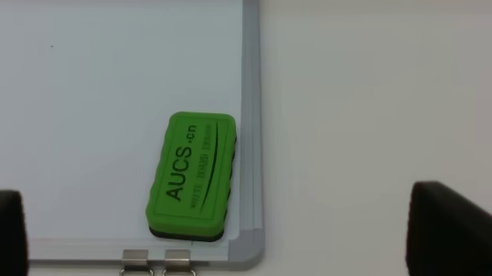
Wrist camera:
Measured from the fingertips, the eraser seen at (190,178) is 30.6 centimeters away.
